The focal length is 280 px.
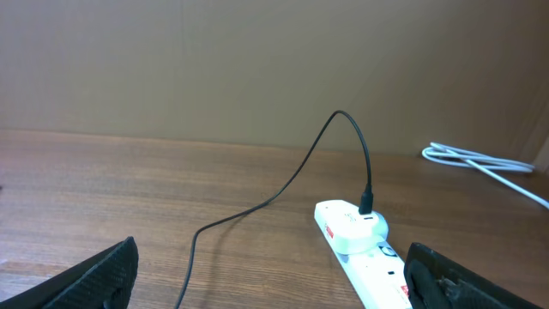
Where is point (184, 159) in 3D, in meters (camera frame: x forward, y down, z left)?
(0.555, 0.011, 0.174)

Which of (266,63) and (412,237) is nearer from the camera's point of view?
(412,237)

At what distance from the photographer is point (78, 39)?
564 mm

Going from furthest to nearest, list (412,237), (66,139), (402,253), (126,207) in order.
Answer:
1. (66,139)
2. (126,207)
3. (412,237)
4. (402,253)

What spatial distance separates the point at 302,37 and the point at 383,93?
0.200m

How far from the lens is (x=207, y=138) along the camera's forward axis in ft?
2.099

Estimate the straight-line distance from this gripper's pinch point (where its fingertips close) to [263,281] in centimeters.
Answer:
23.1

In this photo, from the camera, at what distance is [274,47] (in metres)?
0.543

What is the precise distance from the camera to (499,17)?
0.491m

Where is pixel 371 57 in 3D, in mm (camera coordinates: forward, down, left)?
(537, -187, -192)

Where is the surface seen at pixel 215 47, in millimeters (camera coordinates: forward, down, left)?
(551, -211, 111)

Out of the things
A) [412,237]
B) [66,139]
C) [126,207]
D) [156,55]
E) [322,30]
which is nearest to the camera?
[412,237]

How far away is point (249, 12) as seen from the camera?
518 mm

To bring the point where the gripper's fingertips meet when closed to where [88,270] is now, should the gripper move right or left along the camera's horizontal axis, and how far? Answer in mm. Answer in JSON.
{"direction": "left", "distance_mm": 47}

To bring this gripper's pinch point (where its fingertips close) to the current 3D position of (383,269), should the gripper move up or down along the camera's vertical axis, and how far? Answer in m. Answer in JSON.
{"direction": "down", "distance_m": 0.086}

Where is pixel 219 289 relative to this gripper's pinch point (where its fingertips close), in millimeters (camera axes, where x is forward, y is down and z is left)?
(195, 107, 55)

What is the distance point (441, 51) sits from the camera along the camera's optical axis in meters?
0.523

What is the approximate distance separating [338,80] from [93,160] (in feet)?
1.664

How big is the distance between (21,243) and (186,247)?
201 millimetres

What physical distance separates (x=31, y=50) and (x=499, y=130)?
3.285ft

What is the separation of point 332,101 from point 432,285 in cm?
52.9

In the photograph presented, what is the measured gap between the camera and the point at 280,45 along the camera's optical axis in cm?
54.0

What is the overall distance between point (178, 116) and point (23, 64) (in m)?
0.348

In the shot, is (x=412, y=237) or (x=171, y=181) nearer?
(x=412, y=237)

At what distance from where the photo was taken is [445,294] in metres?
0.073

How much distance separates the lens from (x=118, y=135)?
65.2cm
